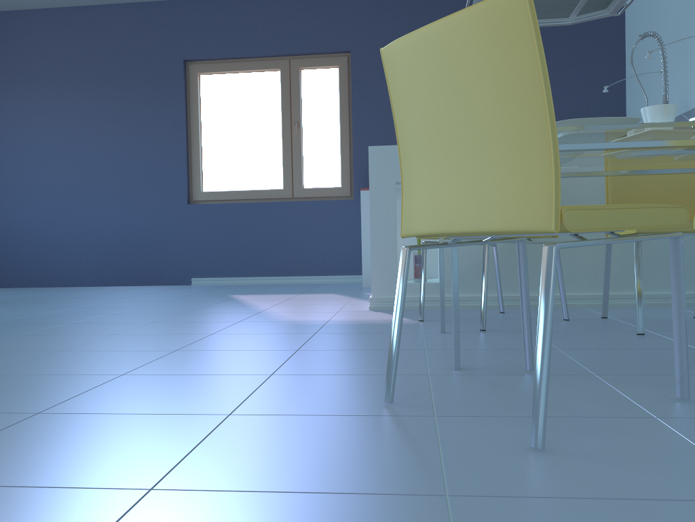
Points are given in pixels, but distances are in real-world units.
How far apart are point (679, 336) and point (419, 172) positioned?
0.59 metres

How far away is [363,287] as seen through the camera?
4564mm

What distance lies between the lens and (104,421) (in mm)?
1124

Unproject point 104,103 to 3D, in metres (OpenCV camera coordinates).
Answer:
(-2.17, -1.40, 5.36)

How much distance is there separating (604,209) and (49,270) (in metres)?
5.44

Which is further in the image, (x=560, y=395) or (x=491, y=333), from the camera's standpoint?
(x=491, y=333)

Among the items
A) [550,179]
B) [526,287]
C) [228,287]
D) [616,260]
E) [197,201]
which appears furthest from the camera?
[197,201]

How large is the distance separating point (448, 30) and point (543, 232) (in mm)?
370

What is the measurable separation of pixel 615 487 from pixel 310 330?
62.2 inches

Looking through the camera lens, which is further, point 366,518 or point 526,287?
point 526,287

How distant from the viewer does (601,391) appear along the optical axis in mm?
1261

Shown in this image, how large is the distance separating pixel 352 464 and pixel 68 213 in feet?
17.2

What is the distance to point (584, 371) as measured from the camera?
57.6 inches

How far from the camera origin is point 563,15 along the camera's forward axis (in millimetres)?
3339

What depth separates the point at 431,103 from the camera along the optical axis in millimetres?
1080

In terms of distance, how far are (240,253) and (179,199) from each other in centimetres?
73

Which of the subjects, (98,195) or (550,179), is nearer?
(550,179)

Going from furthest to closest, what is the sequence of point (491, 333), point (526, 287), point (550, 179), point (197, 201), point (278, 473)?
1. point (197, 201)
2. point (491, 333)
3. point (526, 287)
4. point (550, 179)
5. point (278, 473)

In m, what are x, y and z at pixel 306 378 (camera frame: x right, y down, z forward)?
(-0.10, 0.28, 1.45)

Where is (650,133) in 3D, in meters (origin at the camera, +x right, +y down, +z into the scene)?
(0.75, -0.32, 1.49)

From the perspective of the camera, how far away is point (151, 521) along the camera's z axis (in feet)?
2.31

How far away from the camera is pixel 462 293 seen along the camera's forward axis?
9.54ft

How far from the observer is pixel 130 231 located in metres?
5.36
